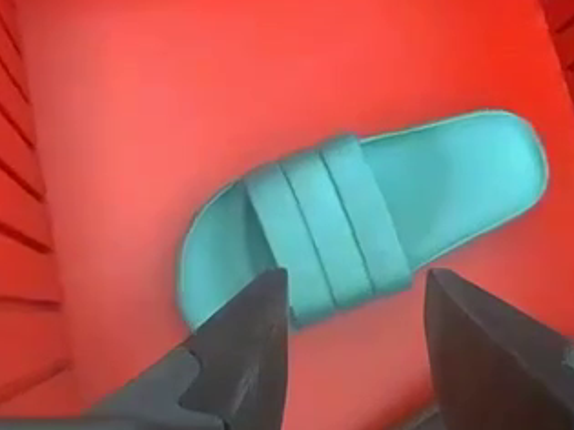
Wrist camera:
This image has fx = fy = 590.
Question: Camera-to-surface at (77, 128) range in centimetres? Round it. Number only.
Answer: 38

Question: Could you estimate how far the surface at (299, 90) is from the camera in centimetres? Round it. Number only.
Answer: 41

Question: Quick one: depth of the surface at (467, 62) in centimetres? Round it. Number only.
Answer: 44

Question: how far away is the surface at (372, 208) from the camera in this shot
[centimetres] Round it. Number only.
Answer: 34

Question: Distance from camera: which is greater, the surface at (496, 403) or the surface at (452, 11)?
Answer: surface at (452, 11)

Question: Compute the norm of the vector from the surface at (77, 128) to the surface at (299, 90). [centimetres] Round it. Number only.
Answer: 15

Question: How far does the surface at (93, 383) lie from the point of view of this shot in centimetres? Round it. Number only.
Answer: 36

